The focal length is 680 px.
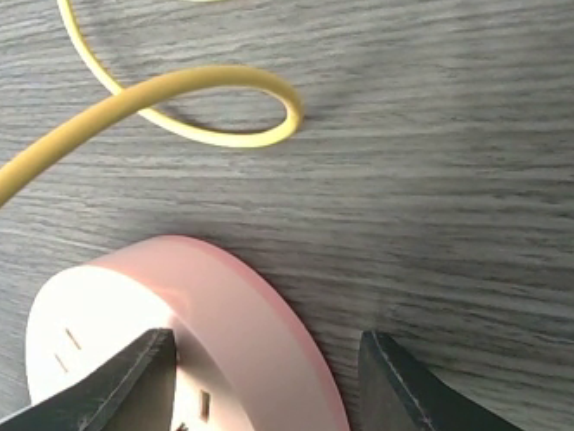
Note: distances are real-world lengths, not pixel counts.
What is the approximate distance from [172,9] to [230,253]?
0.061 meters

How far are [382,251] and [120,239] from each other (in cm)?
9.2

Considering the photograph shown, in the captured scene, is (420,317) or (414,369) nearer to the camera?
(414,369)

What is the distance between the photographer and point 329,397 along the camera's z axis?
0.154 m

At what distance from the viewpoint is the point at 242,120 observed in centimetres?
15.9

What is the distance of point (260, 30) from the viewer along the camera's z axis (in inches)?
5.87

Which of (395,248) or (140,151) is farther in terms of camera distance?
(140,151)

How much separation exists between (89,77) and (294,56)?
0.244 ft

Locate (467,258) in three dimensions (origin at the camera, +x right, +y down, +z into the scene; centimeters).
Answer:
(3.5, 0.8, 13.0)

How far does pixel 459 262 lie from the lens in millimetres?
132

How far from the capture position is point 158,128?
0.179 m

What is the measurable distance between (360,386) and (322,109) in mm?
60

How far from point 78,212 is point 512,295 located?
13.9 cm

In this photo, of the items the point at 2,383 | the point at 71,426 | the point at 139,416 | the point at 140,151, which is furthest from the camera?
the point at 2,383

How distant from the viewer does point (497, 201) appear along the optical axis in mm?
124

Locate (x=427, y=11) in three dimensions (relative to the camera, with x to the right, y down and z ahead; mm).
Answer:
(25, -36, 124)

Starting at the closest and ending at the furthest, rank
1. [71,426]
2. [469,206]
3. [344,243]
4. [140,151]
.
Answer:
[71,426]
[469,206]
[344,243]
[140,151]

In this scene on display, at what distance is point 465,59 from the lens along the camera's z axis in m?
0.122

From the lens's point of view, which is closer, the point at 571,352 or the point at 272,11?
the point at 571,352

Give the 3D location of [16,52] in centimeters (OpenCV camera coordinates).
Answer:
(-8.4, -5.0, 21.2)

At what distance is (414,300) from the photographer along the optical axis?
140 millimetres

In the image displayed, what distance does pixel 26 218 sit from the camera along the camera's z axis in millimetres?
234

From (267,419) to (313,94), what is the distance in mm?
69
